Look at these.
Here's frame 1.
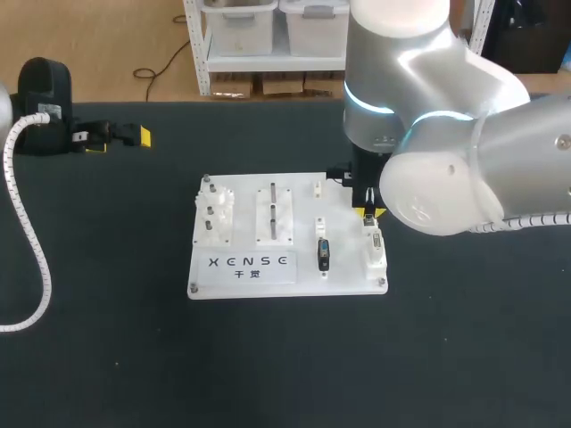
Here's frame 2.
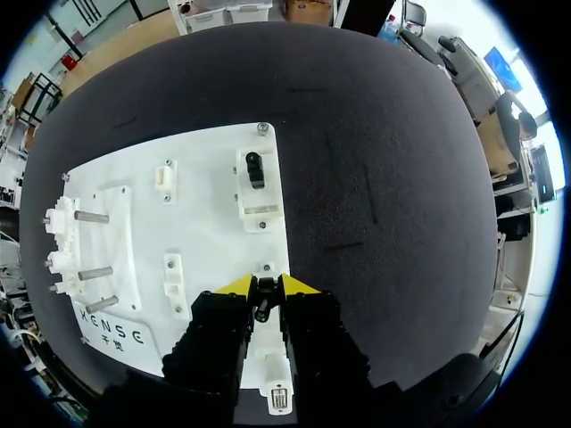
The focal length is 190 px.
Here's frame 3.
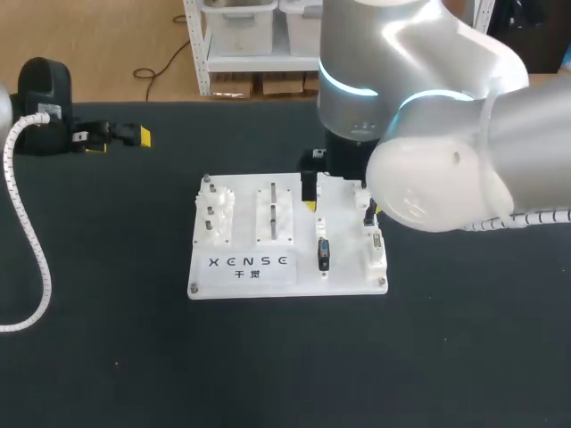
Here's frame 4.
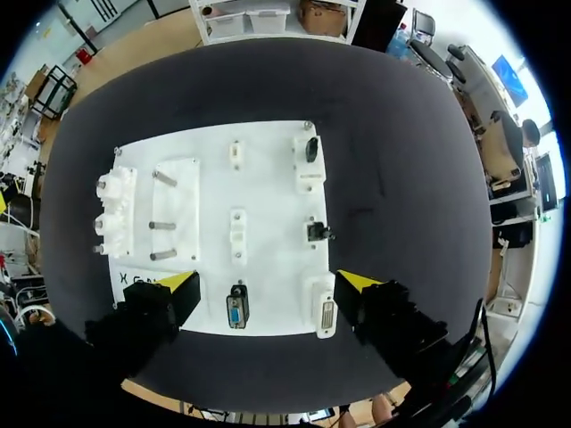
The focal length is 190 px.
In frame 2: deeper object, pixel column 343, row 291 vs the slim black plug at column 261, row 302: Pixel column 343, row 291
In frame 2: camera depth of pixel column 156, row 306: 5.0 inches
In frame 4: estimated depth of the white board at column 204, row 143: 8.2 inches
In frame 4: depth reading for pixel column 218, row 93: 9.0 inches
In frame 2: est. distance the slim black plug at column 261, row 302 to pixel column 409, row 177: 7.4 inches
